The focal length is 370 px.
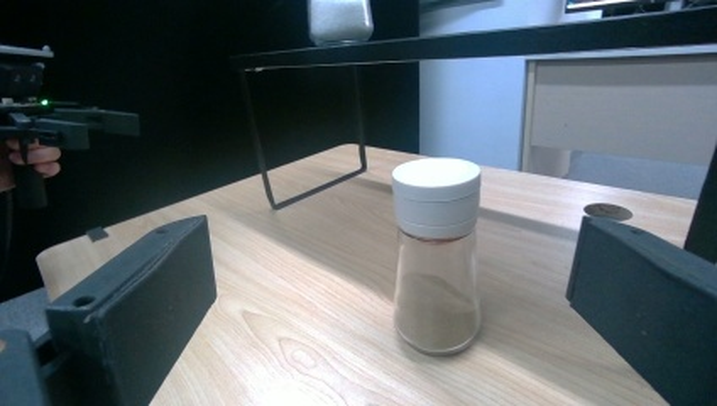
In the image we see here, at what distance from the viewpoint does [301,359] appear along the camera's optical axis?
1.084 feet

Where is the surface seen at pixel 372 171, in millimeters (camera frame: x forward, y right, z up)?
(801, 31, 68)

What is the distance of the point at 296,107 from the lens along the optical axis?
1.63 meters

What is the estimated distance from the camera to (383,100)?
1.88 metres

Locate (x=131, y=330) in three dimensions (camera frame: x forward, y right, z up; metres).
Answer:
(0.063, -0.039, -0.022)

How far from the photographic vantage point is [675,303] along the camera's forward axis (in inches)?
2.60

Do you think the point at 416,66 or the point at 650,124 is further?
the point at 416,66

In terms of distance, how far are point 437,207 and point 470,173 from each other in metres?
0.04

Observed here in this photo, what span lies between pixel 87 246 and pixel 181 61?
953 mm

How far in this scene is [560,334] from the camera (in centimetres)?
32.7

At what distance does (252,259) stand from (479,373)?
32.1cm

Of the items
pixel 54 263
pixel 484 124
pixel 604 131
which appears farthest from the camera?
pixel 484 124

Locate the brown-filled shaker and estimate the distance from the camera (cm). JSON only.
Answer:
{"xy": [437, 254], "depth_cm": 28.6}

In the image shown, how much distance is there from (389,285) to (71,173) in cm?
121.1

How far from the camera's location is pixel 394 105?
76.48 inches

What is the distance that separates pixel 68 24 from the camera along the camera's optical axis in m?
1.07

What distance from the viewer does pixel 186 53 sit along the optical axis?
1.31 meters
